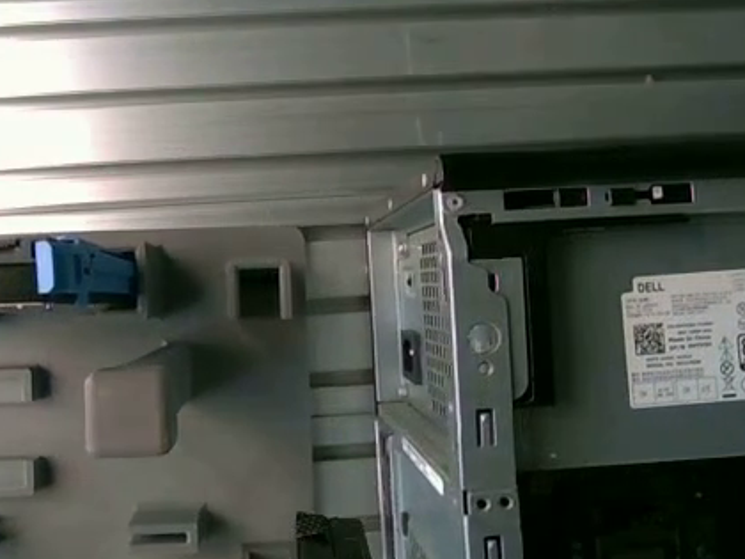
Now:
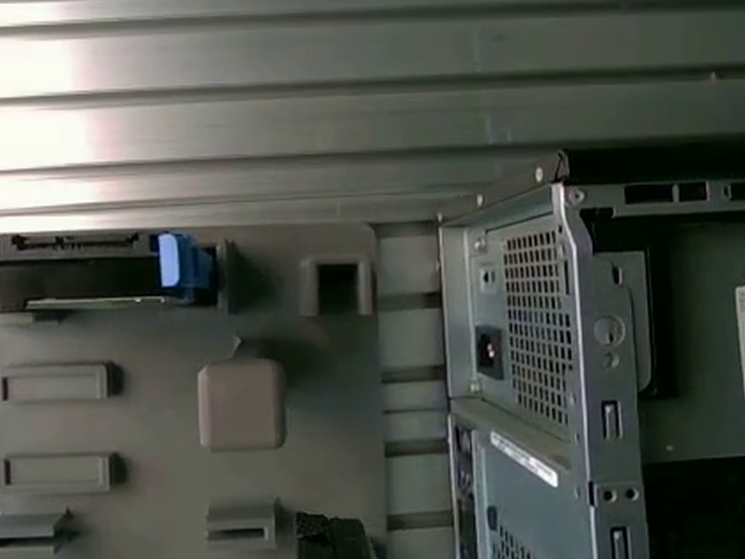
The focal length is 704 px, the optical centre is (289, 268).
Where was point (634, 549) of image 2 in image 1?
[507, 558]
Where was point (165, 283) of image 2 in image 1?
[41, 289]
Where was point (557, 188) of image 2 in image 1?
[436, 195]
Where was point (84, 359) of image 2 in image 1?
[10, 363]
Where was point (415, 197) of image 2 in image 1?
[346, 201]
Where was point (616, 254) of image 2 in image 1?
[492, 261]
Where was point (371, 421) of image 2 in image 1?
[296, 425]
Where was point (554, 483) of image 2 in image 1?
[441, 491]
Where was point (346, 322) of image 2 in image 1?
[270, 325]
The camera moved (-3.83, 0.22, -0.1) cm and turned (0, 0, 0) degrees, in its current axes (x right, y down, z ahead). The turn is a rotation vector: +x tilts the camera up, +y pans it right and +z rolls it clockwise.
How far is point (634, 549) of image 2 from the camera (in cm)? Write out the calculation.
Match in image 1: (507, 558)
Lens distortion: small
Corrected for the turn = (507, 558) rotated by (0, 0, 0) degrees = (507, 558)
Disparity in x = 507 − 634 = -127 px
Pixels from centre = 507 − 289 = 218 px
Depth = (focal length × move right − pixels from centre × move ahead) / disparity = (704 × (-3.83) − 218 × (-0.1)) / (-127) = (-2696.32 − (-21.8)) / (-127) = -2674.52 / (-127) = 21.1 cm
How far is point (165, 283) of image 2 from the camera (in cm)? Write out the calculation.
Match in image 1: (41, 289)
Lens distortion: small
Corrected for the turn = (41, 289) rotated by (0, 0, 0) degrees = (41, 289)
Disparity in x = 41 − 165 = -124 px
Pixels from centre = 41 − 289 = -248 px
Depth = (focal length × move right − pixels from centre × move ahead) / disparity = (704 × (-3.83) − (-248) × (-0.1)) / (-124) = (-2696.32 − 24.8) / (-124) = -2721.12 / (-124) = 21.9 cm
